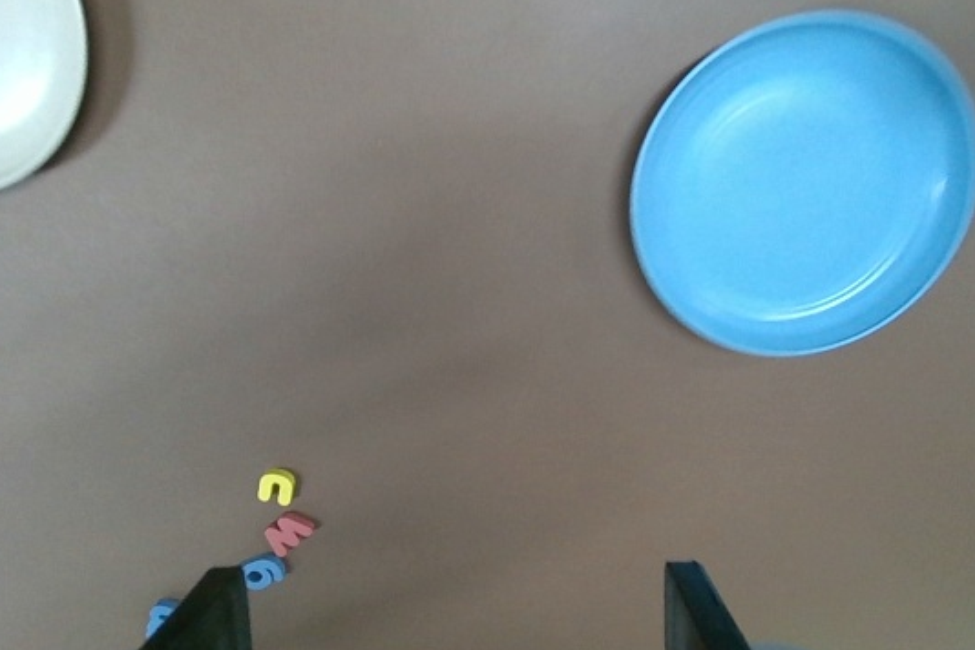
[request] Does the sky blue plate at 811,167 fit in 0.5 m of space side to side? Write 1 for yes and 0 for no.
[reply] 1
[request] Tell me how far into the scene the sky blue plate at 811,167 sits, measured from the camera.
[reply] About 422 mm
